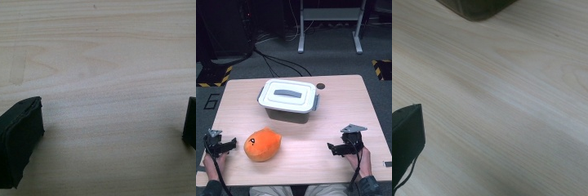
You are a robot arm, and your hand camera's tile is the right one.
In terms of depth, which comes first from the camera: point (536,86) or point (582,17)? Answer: point (536,86)
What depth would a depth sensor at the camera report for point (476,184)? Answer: 138 mm
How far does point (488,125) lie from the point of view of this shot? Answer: 162 mm
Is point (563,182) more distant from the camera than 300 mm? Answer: nope
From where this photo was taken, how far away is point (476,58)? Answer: 202 mm
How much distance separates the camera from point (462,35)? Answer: 222 mm
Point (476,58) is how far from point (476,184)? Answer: 130 mm
